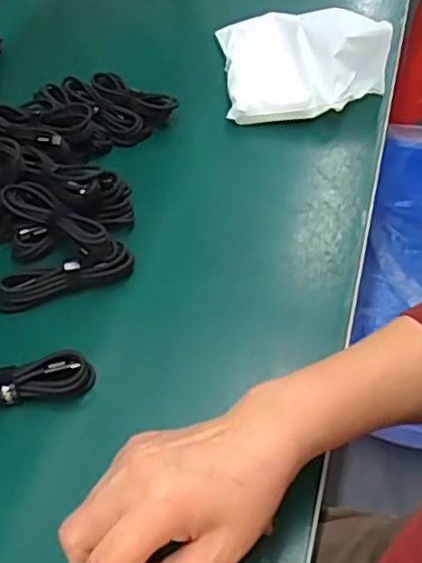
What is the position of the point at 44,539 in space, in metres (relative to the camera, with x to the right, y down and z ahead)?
(-0.111, 0.170, 0.428)

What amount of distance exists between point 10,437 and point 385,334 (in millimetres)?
262

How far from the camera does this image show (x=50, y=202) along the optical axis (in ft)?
1.73

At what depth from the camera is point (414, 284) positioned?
147.7cm

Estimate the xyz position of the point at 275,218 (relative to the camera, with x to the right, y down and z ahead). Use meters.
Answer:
(0.057, -0.058, 0.572)

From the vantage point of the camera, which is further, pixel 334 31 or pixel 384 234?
pixel 384 234

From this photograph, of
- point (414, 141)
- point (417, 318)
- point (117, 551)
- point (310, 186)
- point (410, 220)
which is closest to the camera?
point (117, 551)

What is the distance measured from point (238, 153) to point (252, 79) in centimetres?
8.1

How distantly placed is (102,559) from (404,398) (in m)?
0.19

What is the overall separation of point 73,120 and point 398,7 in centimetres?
48.0

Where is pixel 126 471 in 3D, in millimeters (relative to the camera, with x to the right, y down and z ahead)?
(-44, 96, 331)

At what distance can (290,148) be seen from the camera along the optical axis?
63.5cm

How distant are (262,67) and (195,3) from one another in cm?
34.0

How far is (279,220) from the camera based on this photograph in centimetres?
57.0

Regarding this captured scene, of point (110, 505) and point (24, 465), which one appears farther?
point (24, 465)

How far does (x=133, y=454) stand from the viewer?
33.9 centimetres

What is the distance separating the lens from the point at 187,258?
0.55 m

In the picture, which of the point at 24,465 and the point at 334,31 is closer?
the point at 24,465

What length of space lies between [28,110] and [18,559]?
406mm

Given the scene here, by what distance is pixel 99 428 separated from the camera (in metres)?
0.47

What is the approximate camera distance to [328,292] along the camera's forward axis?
53.7cm

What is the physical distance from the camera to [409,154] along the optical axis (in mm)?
1477

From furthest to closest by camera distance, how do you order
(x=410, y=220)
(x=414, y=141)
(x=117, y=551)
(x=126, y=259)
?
(x=410, y=220), (x=414, y=141), (x=126, y=259), (x=117, y=551)
